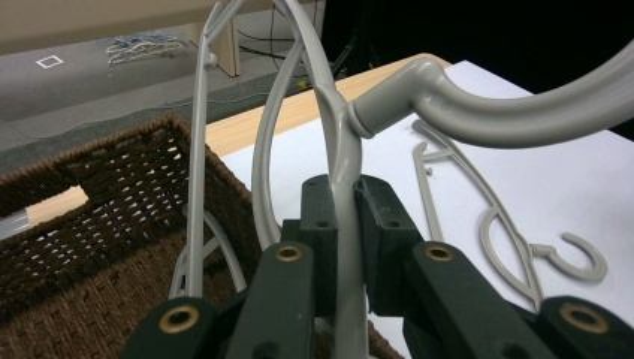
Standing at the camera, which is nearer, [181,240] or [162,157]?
[162,157]

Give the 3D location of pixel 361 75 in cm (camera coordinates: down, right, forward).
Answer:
(-20.7, 9.1, 64.7)

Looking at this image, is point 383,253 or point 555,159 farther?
point 555,159

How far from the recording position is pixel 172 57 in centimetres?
187.1

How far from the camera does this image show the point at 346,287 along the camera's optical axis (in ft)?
0.281

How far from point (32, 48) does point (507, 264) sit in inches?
65.95

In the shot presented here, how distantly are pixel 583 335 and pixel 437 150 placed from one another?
0.447 meters

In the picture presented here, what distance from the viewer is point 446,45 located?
1222mm

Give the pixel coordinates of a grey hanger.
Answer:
[340, 160]

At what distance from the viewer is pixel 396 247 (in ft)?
0.239

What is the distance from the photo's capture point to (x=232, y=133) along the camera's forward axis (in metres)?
0.467

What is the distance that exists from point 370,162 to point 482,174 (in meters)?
0.157

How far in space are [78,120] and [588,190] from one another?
1.744m

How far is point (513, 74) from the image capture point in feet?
3.504

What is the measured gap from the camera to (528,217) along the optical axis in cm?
39.5

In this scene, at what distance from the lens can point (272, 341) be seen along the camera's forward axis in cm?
4.7

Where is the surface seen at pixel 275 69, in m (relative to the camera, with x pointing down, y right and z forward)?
(-0.621, -0.226, 1.837)
